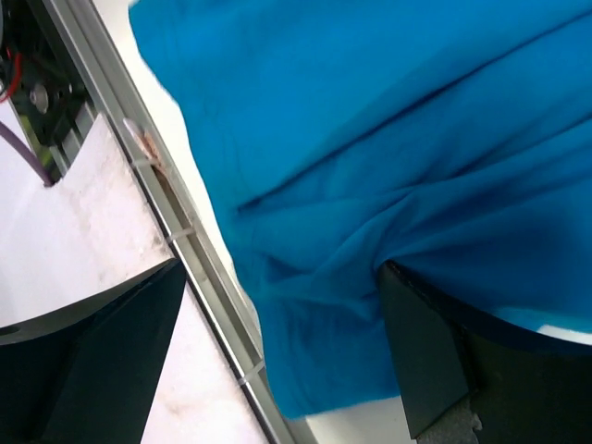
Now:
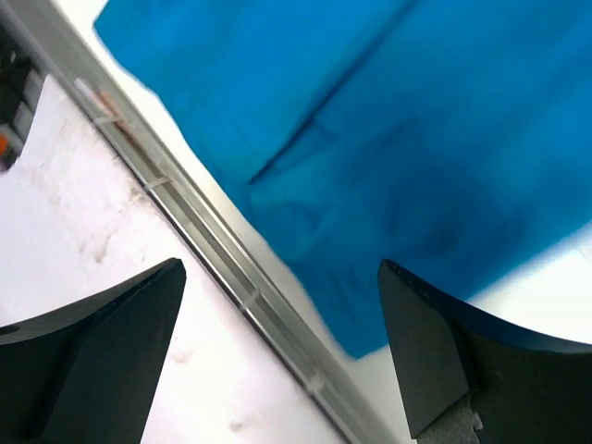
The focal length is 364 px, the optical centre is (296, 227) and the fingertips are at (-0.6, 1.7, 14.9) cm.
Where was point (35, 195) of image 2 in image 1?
[70, 216]
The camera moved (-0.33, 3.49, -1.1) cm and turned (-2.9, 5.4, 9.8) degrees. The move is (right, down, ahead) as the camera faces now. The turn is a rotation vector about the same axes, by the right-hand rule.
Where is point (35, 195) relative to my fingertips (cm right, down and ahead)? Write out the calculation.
In image 1: (70, 216)
Lens distortion: small
Without the rotation = (70, 216) rotated by (2.9, -5.4, -9.8) degrees = (19, 241)
Parallax in y = 241 - 195 = 46 px
Pixels from centre = 241 - 227 = 14 px
Depth = (focal length * move down - pixels from centre * move ahead) / parallax = (364 * 3.49 - 14 * (-1.1)) / 46 = (1270.36 - (-15.4)) / 46 = 1285.76 / 46 = 28.0 cm
Right of the camera: about -20.4 cm
Down from the camera: about -2.5 cm
Offset = (right, down, depth) - fingertips = (-20.4, -2.5, 28.0) - (-0.6, 1.7, 14.9) = (-19.8, -4.2, 13.1) cm
Between the fingers? no
